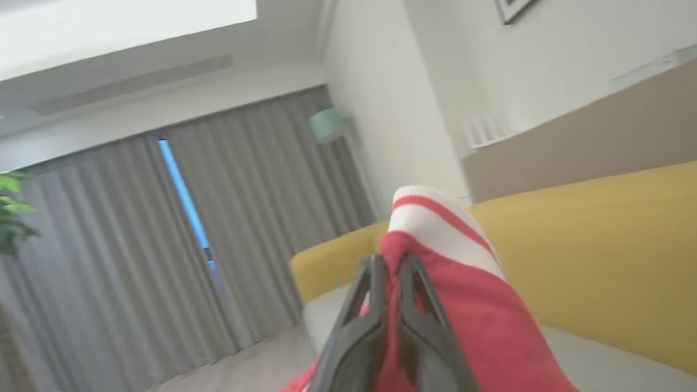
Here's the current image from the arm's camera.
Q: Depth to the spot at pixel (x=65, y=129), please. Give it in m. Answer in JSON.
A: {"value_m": 3.44}
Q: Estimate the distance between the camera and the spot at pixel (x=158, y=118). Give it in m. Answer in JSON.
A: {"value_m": 3.58}
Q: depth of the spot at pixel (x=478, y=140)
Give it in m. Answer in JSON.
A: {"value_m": 1.89}
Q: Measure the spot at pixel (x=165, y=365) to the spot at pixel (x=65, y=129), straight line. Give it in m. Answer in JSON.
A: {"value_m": 2.17}
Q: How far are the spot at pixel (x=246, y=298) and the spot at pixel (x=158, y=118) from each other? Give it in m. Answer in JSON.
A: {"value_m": 1.77}
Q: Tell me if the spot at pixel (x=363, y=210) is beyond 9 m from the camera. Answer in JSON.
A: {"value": false}
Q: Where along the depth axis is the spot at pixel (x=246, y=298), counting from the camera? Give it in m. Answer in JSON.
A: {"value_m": 3.51}
